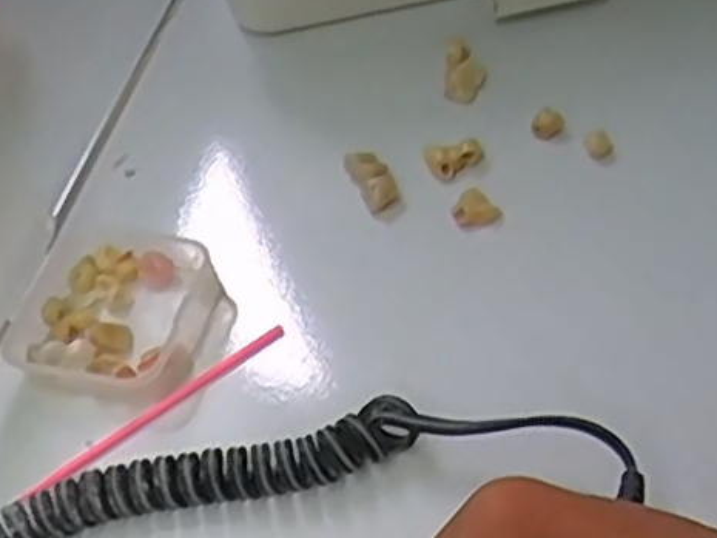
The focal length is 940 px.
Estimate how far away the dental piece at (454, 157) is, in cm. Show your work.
Opposite edges: (427, 166), (484, 154)
Real span ≈ 2.1 cm
Span in the image = √((484 − 427)² + (166 − 154)²) = 58 px
Distance = focal length × real span ÷ span in the image = 940 × 2.1 ÷ 58 = 34.0 cm
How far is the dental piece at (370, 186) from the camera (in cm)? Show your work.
Opposite edges: (350, 153), (383, 211)
Real span ≈ 2.4 cm
Span in the image = √((383 − 350)² + (211 − 153)²) = 67 px
Distance = focal length × real span ÷ span in the image = 940 × 2.4 ÷ 67 = 33.7 cm
